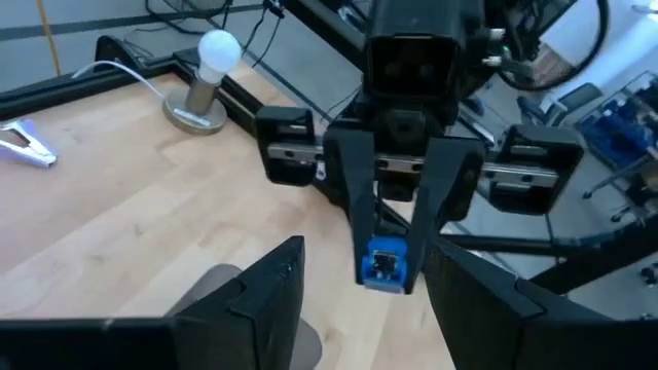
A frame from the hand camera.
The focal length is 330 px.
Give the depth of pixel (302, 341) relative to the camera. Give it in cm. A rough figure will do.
Maybe 34 centimetres.
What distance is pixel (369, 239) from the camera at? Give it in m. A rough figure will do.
0.15 metres.
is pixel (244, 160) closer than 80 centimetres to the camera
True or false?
true
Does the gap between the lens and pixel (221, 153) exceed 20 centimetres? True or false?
true
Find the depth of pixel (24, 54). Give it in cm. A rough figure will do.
Depth: 144 centimetres.
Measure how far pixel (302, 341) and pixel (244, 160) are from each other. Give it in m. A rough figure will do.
That's roughly 0.31 metres.
